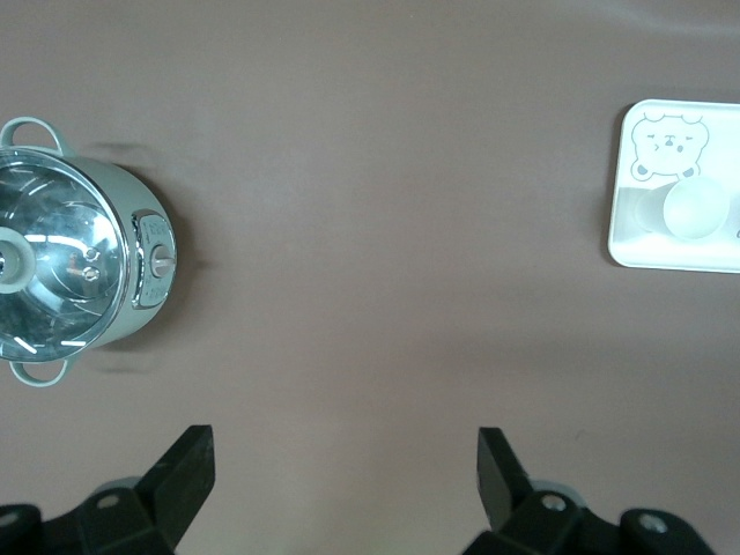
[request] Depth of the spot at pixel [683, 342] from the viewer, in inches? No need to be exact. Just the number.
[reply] 25
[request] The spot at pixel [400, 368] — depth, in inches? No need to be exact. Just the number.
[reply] 25
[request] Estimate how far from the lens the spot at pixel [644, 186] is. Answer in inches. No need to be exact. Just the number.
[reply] 24
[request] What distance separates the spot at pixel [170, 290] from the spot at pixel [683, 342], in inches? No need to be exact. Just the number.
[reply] 29
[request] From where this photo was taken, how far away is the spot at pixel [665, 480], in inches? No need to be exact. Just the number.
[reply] 26
